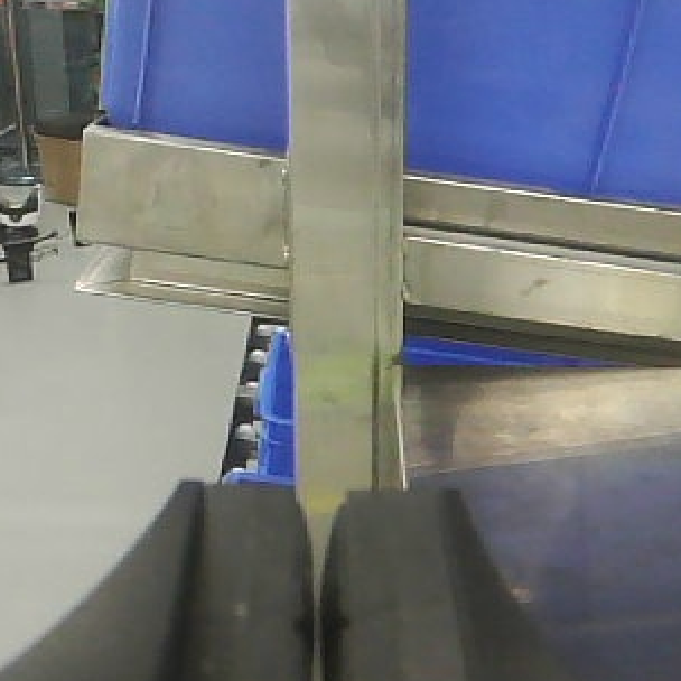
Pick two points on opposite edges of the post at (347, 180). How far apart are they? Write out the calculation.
True size ≈ 6.1 cm
Edges: (290, 180), (402, 180)
Size in pixels = 402 − 290 = 112 px
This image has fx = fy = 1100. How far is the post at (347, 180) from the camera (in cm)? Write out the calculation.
Depth = focal length × true size / size in pixels = 1100 × 6.1 / 112 = 59.9 cm
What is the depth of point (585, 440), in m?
0.537
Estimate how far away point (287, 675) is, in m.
0.088
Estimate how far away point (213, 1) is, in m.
0.681
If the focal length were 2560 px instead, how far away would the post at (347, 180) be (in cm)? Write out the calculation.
Depth = focal length × true size / size in pixels = 2560 × 6.1 / 112 = 139.4 cm
